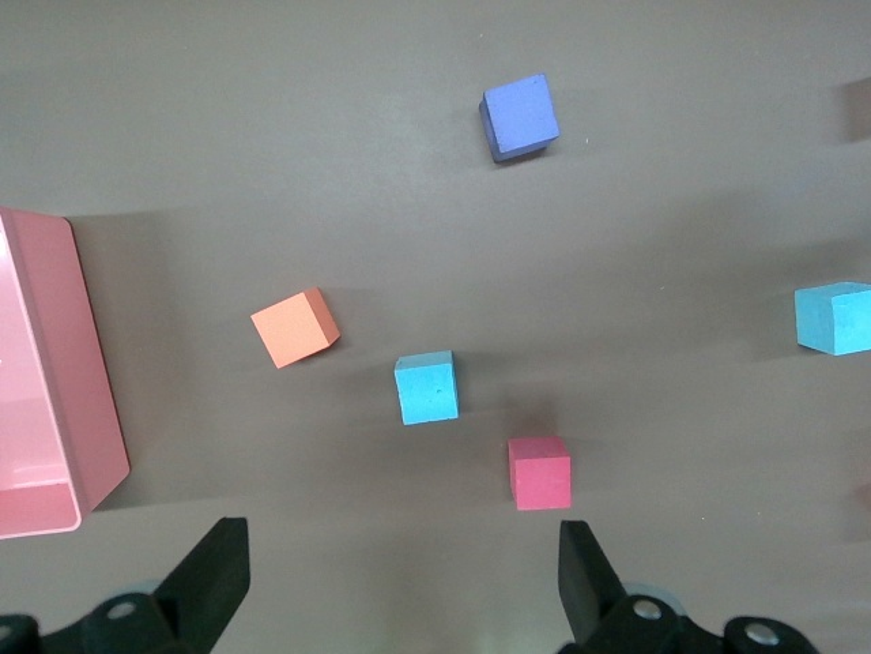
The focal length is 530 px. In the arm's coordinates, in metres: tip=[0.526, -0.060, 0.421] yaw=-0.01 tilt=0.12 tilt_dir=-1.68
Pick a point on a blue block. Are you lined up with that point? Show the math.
Blue block: at (519, 116)
Where the gripper would land: (434, 308)
Error right in the picture ≈ 0.084 m
Error up in the picture ≈ 0.190 m
Picture right, in the arm's axes = (cos(yaw), sin(yaw)) = (cos(-0.01), sin(-0.01)) = (1.000, -0.010)
Picture up, in the arm's axes = (-sin(yaw), cos(yaw)) = (0.010, 1.000)
Move = error right × picture right + error up × picture up = 0.084 × (1.000, -0.010) + 0.190 × (0.010, 1.000) = (0.086, 0.189) m
Goal = tip + move = (0.526, -0.060) + (0.086, 0.189) = (0.612, 0.129) m
Length of the move = √(0.086² + 0.189²) = 0.208 m
Lined up (within 0.02 m)? 0.208 ≥ 0.02, so no
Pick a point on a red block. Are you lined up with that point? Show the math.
Red block: at (539, 462)
Where the gripper would land: (434, 308)
Error right in the picture ≈ 0.108 m
Error up in the picture ≈ -0.155 m
Picture right, in the arm's axes = (cos(yaw), sin(yaw)) = (cos(-0.01), sin(-0.01)) = (1.000, -0.010)
Picture up, in the arm's axes = (-sin(yaw), cos(yaw)) = (0.010, 1.000)
Move = error right × picture right + error up × picture up = 0.108 × (1.000, -0.010) + (-0.155) × (0.010, 1.000) = (0.106, -0.156) m
Goal = tip + move = (0.526, -0.060) + (0.106, -0.156) = (0.632, -0.216) m
Length of the move = √(0.106² + (-0.156)²) = 0.189 m
Lined up (within 0.02 m)? 0.189 ≥ 0.02, so no
